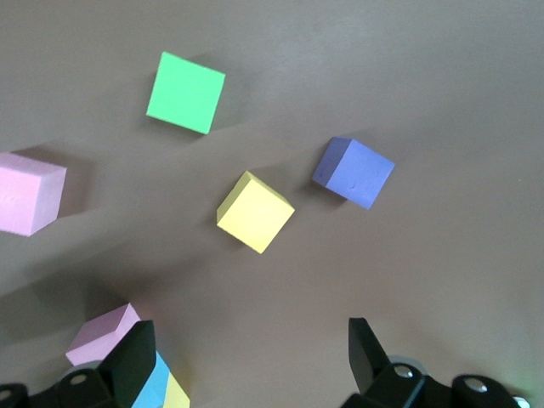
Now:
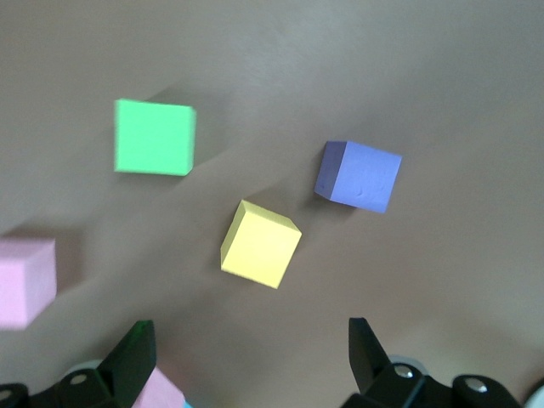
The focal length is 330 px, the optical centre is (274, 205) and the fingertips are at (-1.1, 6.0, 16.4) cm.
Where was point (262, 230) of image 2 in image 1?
[260, 199]
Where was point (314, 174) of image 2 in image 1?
[315, 163]
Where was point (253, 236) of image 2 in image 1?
[251, 203]
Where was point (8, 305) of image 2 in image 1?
[18, 212]
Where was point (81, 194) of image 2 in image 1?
[102, 130]
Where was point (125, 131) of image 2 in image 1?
[162, 81]
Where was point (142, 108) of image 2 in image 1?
[182, 65]
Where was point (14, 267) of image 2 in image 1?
[32, 179]
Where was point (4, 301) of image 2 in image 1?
[16, 208]
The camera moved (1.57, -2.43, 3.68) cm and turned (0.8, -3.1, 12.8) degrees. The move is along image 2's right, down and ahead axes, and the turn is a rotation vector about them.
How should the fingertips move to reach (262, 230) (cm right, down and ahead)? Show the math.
In image 1: (260, 199)
Lens distortion: small
Corrected for the turn = (260, 199) rotated by (-0.8, 3.1, -12.8) degrees = (277, 205)
Parallax in y = 205 - 230 = -25 px
Pixels from centre = 205 - 205 = 0 px
Depth = (focal length × move down - pixels from centre × move ahead) / parallax = (330 × (-2.43) - 0 × 3.68) / (-25) = (-801.9 - 0) / (-25) = -801.9 / (-25) = 32.1 cm
Right of the camera = (x - centre x) × depth / focal length = (262 - 274) × 32.1 / 330 = -1.2 cm
Down from the camera = (y - centre y) × depth / focal length = (230 - 205) × 32.1 / 330 = 2.4 cm
Offset = (right, down, depth) - fingertips = (-1.2, 2.4, 32.1) - (-1.1, 6.0, 16.4) = (-0.1, -3.6, 15.7) cm
Between the fingers? no
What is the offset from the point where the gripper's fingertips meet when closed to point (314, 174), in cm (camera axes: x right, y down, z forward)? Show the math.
In image 1: (315, 163)
Lens distortion: small
Corrected for the turn = (315, 163) rotated by (-0.8, 3.1, -12.8) degrees = (323, 157)
Parallax in y = 157 - 174 = -17 px
Pixels from centre = 157 - 205 = -48 px
Depth = (focal length × move down - pixels from centre × move ahead) / parallax = (330 × (-2.43) - (-48) × 3.68) / (-17) = (-801.9 - (-176.64)) / (-17) = -625.26 / (-17) = 36.8 cm
Right of the camera ≈ 4.6 cm
Down from the camera ≈ -3.4 cm
Offset = (right, down, depth) - fingertips = (4.6, -3.4, 36.8) - (-1.1, 6.0, 16.4) = (5.7, -9.4, 20.4) cm
Between the fingers? no
